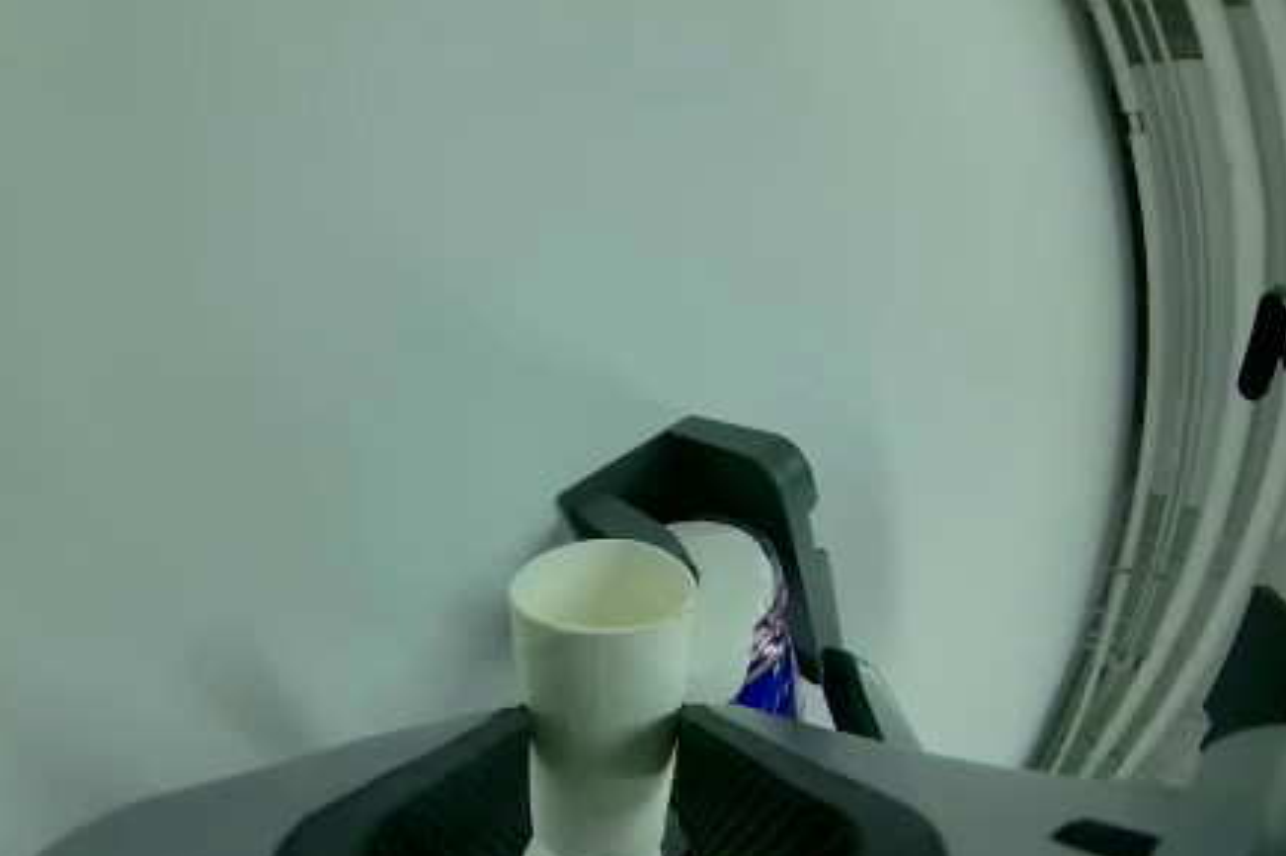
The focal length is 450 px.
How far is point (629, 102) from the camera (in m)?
0.202
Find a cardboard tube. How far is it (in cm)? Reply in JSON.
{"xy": [597, 614], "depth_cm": 9.9}
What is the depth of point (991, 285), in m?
0.362
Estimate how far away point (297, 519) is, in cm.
20.3
